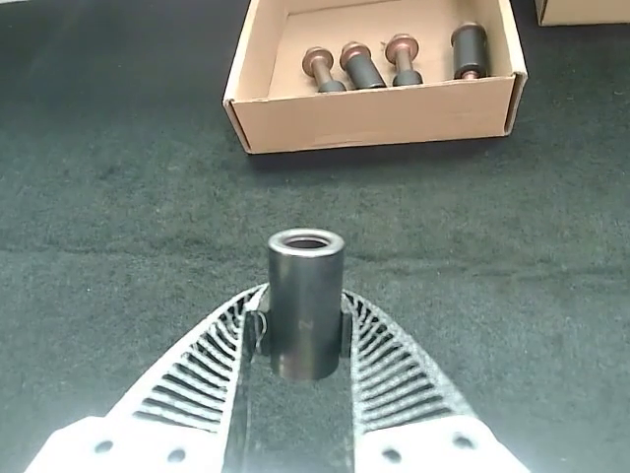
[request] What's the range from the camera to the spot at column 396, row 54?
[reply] 28.3cm.
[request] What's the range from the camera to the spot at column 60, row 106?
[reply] 33.8cm.
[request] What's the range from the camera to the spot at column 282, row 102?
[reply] 23.3cm.
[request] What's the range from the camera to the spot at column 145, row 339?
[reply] 22.0cm.
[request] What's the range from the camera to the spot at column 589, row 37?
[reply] 27.5cm.
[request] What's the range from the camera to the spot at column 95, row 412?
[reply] 20.3cm.
